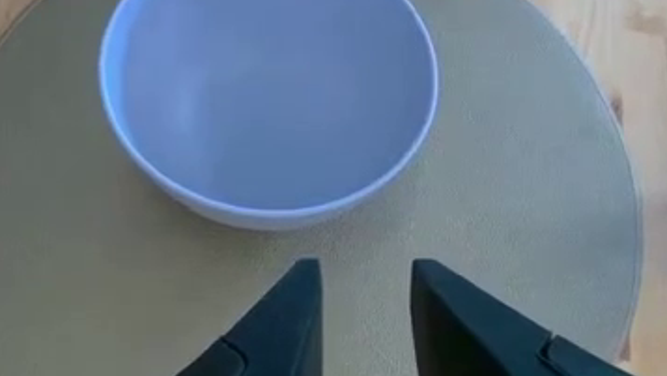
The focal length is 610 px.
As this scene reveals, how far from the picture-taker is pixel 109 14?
0.36 m

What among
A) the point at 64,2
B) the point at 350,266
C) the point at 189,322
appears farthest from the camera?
the point at 64,2

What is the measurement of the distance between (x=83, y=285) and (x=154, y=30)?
0.13 m

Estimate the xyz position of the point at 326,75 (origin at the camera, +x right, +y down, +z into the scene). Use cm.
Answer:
(-0.4, -6.1, 33.0)

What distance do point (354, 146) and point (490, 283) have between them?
101 millimetres

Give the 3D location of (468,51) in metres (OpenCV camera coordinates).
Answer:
(0.084, -0.085, 0.381)

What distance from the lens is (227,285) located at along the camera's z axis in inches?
11.80

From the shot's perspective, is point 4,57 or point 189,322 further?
point 4,57

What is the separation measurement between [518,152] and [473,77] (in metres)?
0.06

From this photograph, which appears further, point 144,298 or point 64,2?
point 64,2

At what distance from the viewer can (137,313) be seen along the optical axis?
0.29m

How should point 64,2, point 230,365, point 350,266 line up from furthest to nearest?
point 64,2 → point 350,266 → point 230,365

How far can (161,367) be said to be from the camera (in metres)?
0.28

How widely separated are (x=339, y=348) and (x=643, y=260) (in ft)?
0.58

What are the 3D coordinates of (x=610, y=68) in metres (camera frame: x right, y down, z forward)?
(0.177, -0.077, 0.391)

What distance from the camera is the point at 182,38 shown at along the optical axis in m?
0.30

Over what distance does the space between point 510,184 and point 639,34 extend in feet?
0.51

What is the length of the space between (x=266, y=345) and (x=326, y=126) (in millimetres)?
261

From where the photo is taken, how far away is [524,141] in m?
0.36

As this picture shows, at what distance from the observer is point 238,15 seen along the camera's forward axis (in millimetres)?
317

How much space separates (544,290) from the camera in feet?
1.05

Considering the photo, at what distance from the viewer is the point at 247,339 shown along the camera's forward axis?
0.07 metres

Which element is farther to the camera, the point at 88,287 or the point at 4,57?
the point at 4,57
